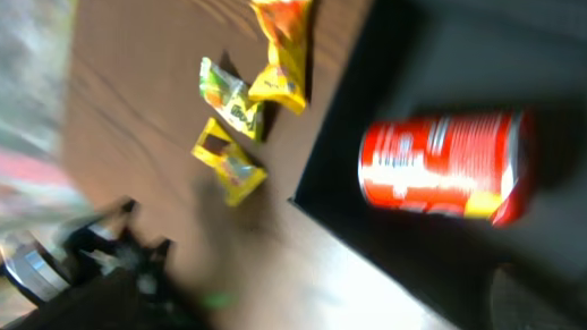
Going by depth from the camera, is the surface at [316, 150] the nearer one relative to the surface at [170, 35]? Write 1 for yes and 0 for no.
Answer:
1
Please estimate how far the surface at [121, 75] lies from the surface at [251, 257]. (Unit: inches) Just the number.
Answer:
15.7
How much distance separates the camera from the surface at [60, 130], in inches? Just the number.
Answer:
32.5
Depth to the surface at [121, 75], please. (Unit: inches) Just the number.
Answer:
24.9
Work out how far the surface at [251, 257] is from the camera's viewpoint. (Unit: inches) Just the number.
Answer:
18.0
From where the camera sits, does the surface at [112, 188] lie nearer than the surface at [198, 158]? Write 1 for yes and 0 for no.
Answer:
0
Distance between the surface at [198, 158] and the surface at [112, 188] please
(Unit: inches) Just the number.
Answer:
10.7
